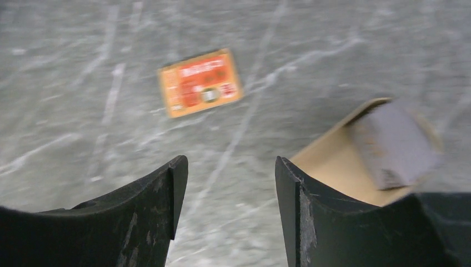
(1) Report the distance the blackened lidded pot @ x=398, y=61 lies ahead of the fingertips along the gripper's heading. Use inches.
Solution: The camera can't see the blackened lidded pot from here.
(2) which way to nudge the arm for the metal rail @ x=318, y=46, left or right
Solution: I can't answer that: there isn't a metal rail in the photo.
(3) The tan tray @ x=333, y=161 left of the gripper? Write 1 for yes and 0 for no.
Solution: 0
